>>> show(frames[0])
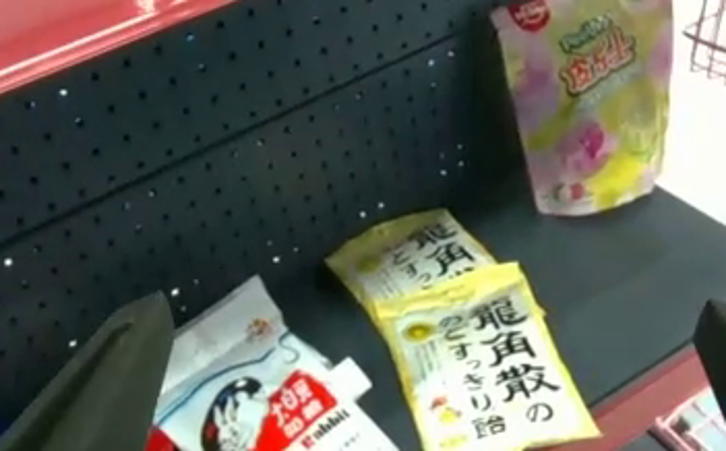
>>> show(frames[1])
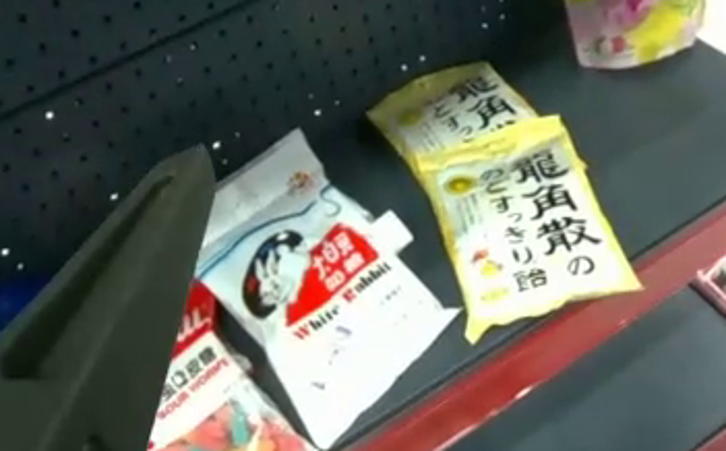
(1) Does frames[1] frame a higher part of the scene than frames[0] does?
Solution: no
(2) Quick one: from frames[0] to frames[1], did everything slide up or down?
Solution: up
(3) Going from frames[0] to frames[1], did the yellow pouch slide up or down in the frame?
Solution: up
